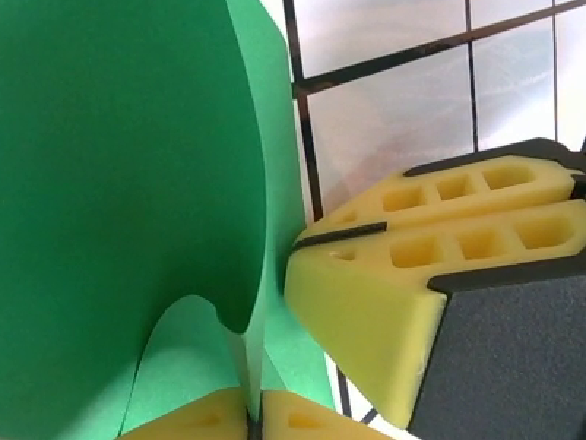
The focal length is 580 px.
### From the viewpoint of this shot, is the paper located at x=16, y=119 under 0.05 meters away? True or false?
false

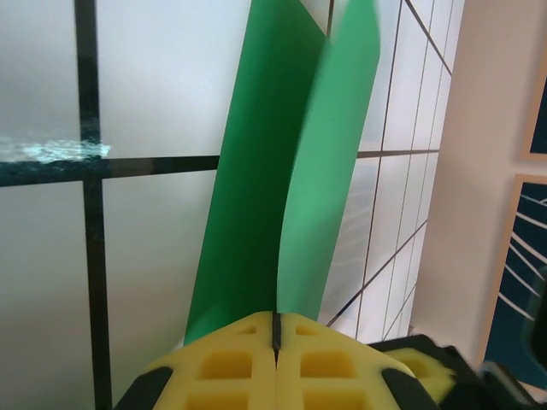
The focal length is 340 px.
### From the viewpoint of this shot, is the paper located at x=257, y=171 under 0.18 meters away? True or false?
true

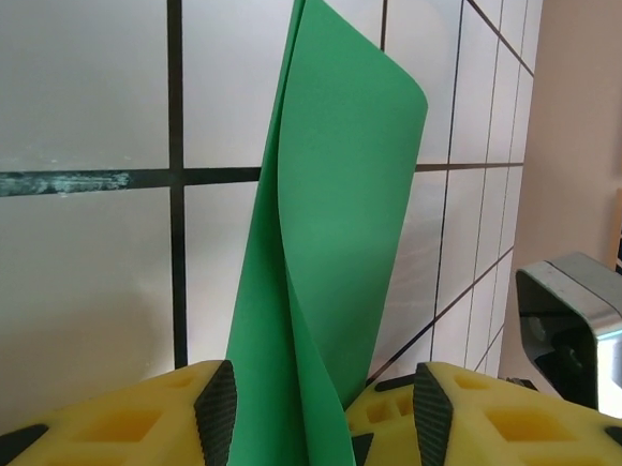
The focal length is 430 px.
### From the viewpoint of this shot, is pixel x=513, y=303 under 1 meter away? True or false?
true

